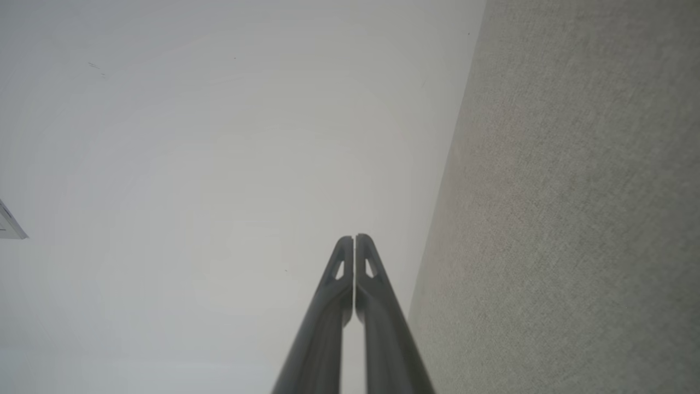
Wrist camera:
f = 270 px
Please report the distance between the lens and the spot at pixel 564,225. (Unit: inches)
7 inches
So how far away from us is the spot at pixel 584,138 in this picture? (Unit: inches)
6 inches
Compute the depth of the spot at pixel 482,341 in camera coordinates. (Unit: inches)
10 inches
In terms of depth, which comes first from the camera: the spot at pixel 532,171 or the spot at pixel 593,252?
the spot at pixel 593,252
Range to the spot at pixel 552,54? (Unit: inches)
7 inches
Not the pixel distance, the real one: how far is the spot at pixel 482,341 from the spot at pixel 532,171? (Unit: inches)
7 inches
Distance from the spot at pixel 593,252 to the spot at pixel 552,54? (Unit: inches)
5 inches
Looking at this photo, what's the depth of the spot at pixel 543,260? (Unit: inches)
7 inches
